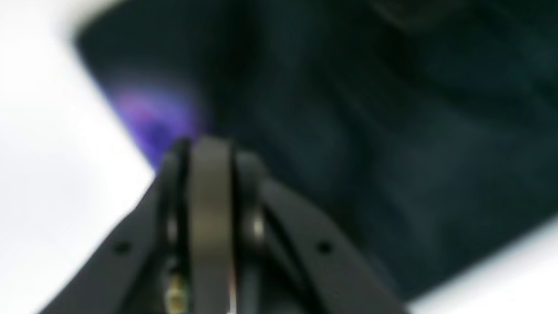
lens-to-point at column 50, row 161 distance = 10.2 inches
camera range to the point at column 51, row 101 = 10.5 inches
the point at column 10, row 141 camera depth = 10.1 inches
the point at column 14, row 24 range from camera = 10.7 inches
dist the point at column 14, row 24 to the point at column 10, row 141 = 2.6 inches
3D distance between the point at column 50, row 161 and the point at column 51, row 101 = 1.3 inches
